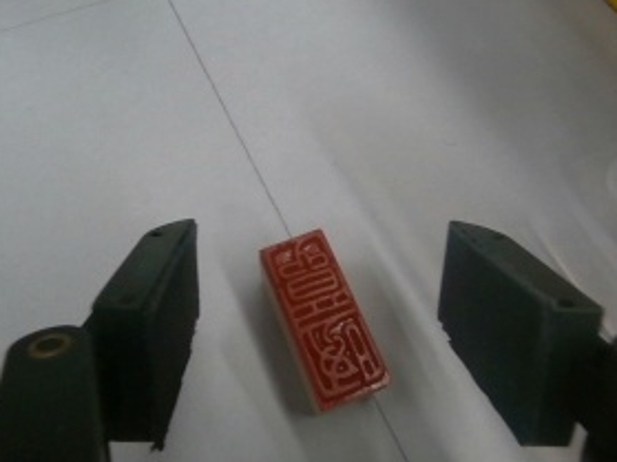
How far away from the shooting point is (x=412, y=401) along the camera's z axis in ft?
0.378

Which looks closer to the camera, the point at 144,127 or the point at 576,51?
the point at 144,127

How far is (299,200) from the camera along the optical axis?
13.5cm

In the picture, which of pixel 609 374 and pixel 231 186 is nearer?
pixel 609 374

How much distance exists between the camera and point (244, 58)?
0.508 ft

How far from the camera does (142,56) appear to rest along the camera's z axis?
5.98 inches

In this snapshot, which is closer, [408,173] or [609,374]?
[609,374]

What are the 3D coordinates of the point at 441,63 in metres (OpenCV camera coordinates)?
(0.043, -0.055, 0.160)

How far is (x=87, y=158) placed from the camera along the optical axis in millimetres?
135

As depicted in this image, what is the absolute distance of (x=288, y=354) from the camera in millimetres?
117

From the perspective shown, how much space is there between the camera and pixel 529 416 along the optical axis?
0.074 m

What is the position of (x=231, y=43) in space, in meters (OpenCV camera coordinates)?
(-0.026, -0.062, 0.157)

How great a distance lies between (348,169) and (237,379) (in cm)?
6.6

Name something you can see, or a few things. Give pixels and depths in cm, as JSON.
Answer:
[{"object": "red-faced stamp", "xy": [321, 319], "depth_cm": 9.8}]

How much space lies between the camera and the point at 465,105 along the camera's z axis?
153 mm

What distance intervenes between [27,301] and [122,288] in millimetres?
66

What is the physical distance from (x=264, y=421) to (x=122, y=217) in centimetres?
6.5

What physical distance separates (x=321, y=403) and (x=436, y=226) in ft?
0.208
